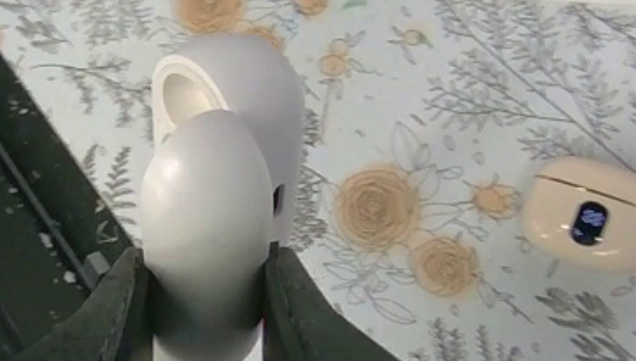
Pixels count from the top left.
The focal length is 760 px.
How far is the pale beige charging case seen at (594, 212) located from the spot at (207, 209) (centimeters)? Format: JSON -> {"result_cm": 25.3}
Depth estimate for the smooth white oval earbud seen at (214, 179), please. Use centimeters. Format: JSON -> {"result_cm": 11.9}
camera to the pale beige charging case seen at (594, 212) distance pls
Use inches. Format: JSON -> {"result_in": 13.2}
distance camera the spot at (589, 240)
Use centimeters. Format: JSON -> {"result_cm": 33.3}
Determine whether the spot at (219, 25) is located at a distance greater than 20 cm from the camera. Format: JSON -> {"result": true}
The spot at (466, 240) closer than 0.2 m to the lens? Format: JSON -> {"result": false}
